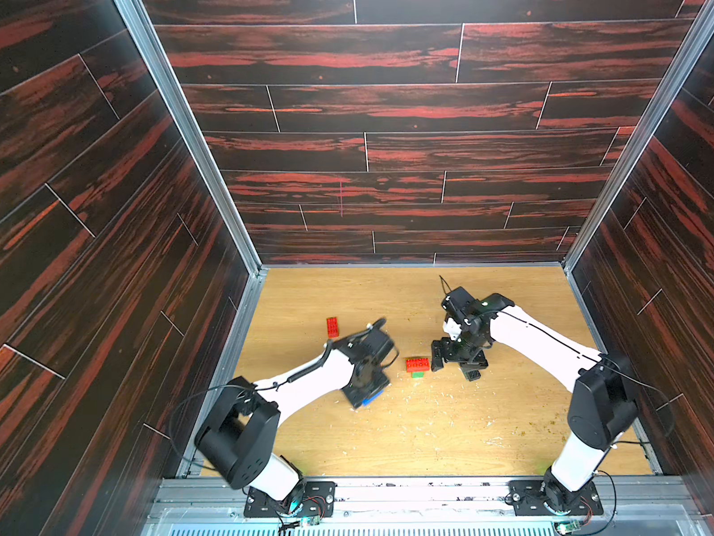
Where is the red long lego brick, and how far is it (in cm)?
(416, 364), 90.6 cm
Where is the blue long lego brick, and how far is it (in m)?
(366, 401), 0.851 m
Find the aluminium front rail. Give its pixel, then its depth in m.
(434, 496), 0.767 m
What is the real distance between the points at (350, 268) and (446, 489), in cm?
77.8
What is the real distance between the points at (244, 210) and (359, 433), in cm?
78.7
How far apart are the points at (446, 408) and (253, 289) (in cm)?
80.7
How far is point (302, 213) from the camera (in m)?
1.064
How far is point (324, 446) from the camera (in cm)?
83.5
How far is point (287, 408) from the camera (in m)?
0.480
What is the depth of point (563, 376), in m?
0.507
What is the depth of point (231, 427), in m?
0.470
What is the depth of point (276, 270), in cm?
121.9
